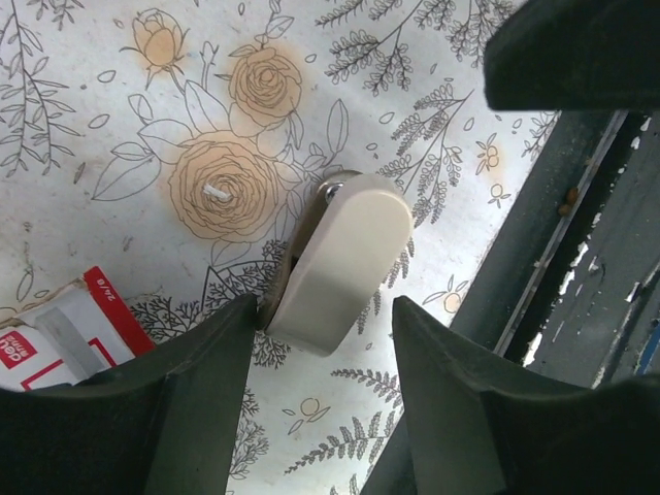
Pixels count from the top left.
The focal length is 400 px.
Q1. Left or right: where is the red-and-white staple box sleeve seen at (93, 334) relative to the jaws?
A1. left

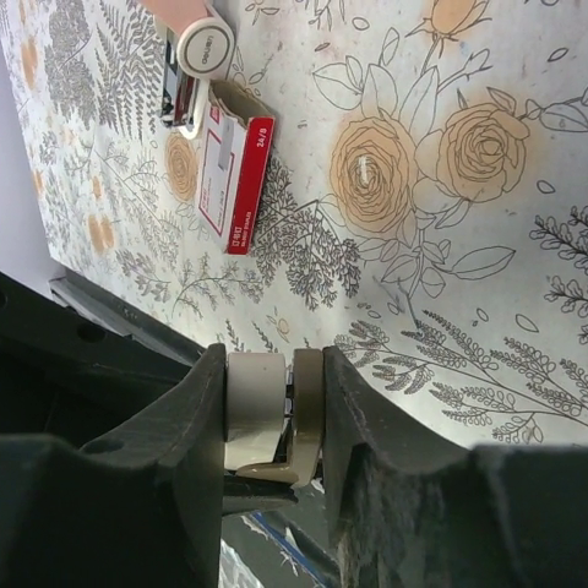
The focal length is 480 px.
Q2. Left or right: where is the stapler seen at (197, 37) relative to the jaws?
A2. left

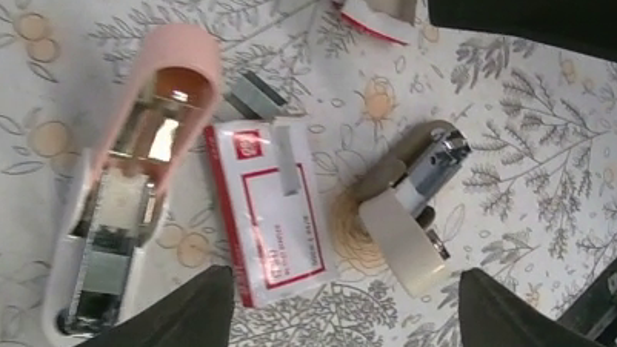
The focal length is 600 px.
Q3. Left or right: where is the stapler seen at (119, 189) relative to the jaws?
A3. left

